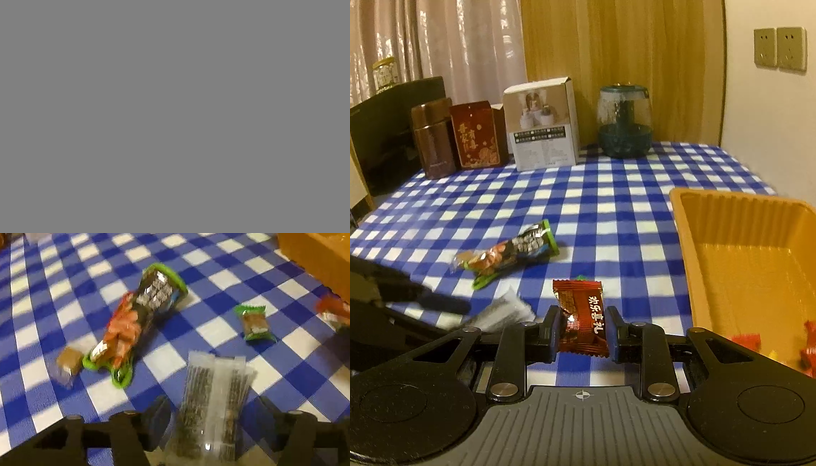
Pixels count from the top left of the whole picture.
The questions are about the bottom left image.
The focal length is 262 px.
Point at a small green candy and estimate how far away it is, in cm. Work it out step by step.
Position in the image: (256, 322)
Edges: (242, 326), (267, 320)
Span in the image = sqrt((267 - 242)^2 + (326 - 320)^2) = 26 px
True span ≈ 2.3 cm
Depth = focal length * true span / span in the image = 262 * 2.3 / 26 = 23.2 cm
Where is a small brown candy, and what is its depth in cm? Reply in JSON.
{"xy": [69, 361], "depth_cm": 19.6}
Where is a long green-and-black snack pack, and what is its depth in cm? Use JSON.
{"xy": [147, 312], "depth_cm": 20.9}
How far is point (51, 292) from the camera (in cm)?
26.6
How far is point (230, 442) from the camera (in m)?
0.138
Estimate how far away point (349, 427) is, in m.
0.082
